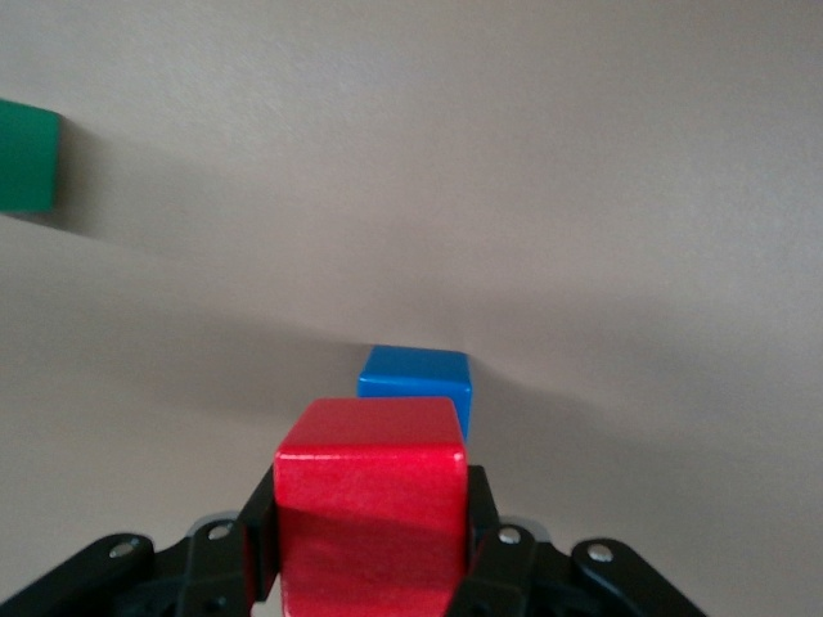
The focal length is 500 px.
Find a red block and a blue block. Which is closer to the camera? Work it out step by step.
Red block: pixel (369, 469), depth ≈ 12.7 cm
Blue block: pixel (395, 372), depth ≈ 22.4 cm
Compare the depths: 12.7 < 22.4
Closer: red block
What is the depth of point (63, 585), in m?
0.10
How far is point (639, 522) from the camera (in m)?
0.28
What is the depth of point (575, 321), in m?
0.25
